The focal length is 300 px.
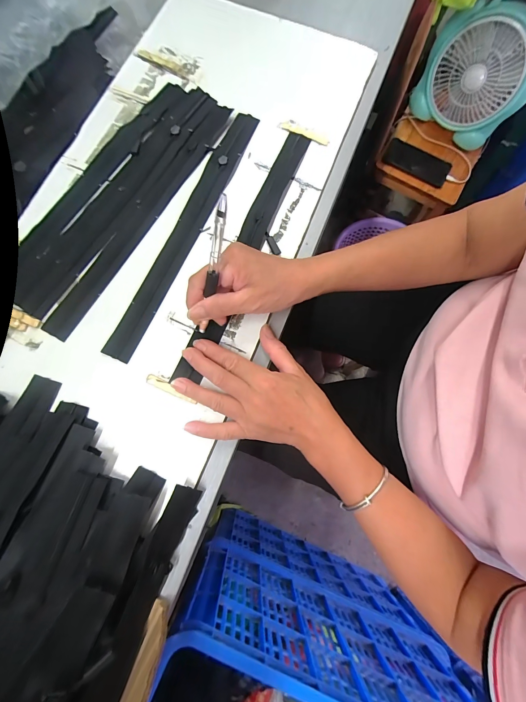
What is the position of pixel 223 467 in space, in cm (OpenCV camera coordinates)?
(-4.1, 12.2, 30.9)

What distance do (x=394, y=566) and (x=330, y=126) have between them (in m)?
0.645

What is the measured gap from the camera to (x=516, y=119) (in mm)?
687

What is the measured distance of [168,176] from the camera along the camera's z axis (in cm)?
36.1

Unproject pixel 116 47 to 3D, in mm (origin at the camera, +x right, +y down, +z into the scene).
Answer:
(-202, -418, 408)

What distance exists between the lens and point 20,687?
0.734 ft

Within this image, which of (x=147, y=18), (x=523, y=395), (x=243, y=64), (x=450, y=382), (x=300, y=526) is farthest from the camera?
(x=300, y=526)

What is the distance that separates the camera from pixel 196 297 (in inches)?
11.13

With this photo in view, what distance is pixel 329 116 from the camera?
510mm

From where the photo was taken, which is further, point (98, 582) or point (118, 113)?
point (118, 113)

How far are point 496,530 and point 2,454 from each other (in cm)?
42.2

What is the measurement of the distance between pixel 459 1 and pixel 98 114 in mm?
708

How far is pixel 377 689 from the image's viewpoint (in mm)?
463

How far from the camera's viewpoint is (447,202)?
74.2 cm

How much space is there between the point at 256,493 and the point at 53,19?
1098 mm

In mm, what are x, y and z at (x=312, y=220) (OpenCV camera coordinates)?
(62, -164, 372)

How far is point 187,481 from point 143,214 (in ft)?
1.009

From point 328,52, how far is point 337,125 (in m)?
0.096

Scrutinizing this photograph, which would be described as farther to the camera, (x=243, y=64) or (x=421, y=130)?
(x=421, y=130)

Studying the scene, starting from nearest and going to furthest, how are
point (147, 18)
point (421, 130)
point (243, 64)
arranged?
1. point (147, 18)
2. point (243, 64)
3. point (421, 130)

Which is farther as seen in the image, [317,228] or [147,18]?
[147,18]

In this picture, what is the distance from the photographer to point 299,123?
53.5 cm

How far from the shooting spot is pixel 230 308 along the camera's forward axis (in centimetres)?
27.8
